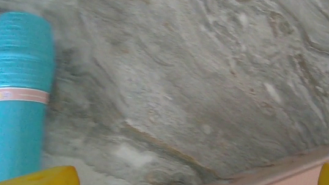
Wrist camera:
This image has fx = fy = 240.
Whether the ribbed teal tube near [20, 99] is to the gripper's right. No.
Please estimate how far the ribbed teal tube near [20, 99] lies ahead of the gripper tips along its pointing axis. 76 mm.
